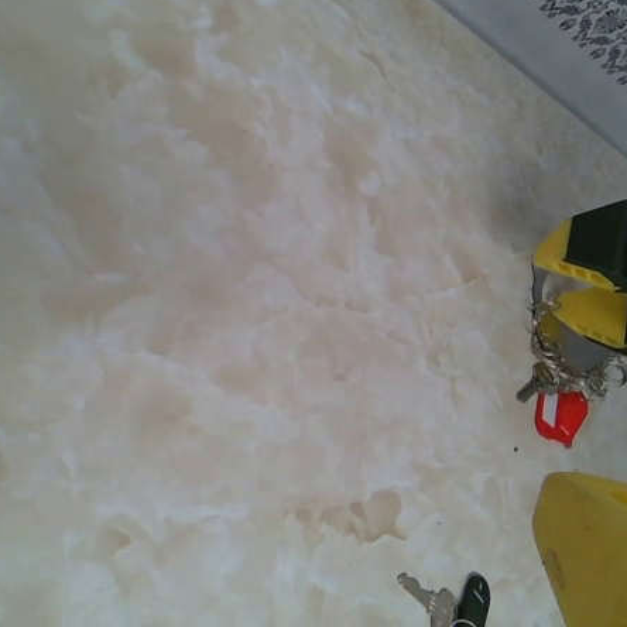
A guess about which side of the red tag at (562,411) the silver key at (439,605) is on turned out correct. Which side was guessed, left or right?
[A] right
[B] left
B
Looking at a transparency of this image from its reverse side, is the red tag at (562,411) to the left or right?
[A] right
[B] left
B
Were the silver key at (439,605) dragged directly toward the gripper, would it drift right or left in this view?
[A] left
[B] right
A
